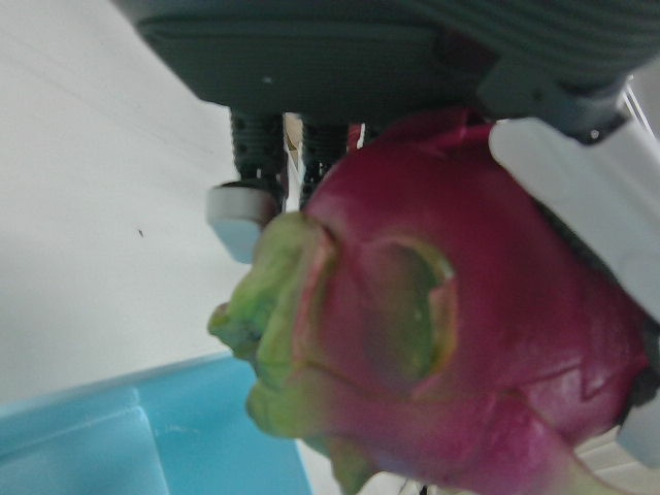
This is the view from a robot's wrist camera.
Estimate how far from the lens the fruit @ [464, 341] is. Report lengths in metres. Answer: 0.083 meters
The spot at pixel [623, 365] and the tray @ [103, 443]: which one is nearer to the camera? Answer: The spot at pixel [623, 365]
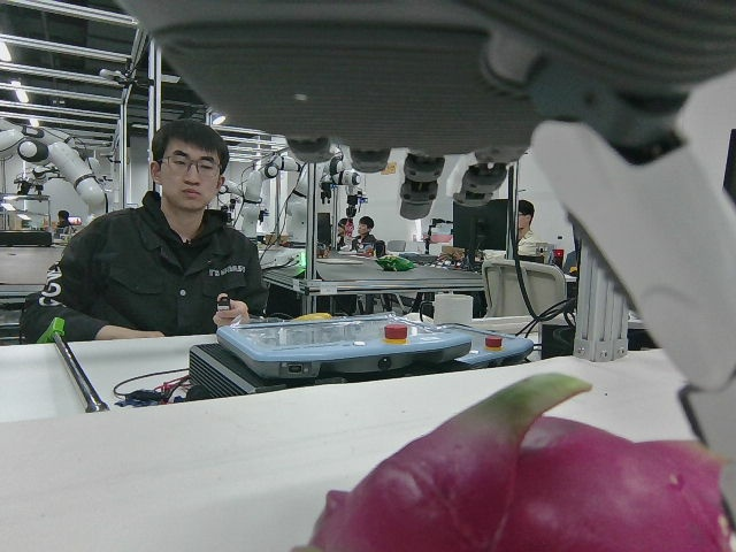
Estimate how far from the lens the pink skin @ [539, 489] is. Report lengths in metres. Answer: 0.130 meters
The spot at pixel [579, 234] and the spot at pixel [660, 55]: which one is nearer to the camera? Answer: The spot at pixel [660, 55]
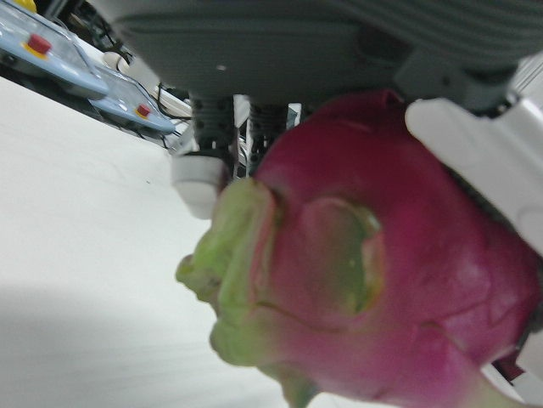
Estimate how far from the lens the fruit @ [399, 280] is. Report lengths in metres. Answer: 0.087 meters
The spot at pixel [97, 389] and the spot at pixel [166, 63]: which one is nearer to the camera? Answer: The spot at pixel [166, 63]
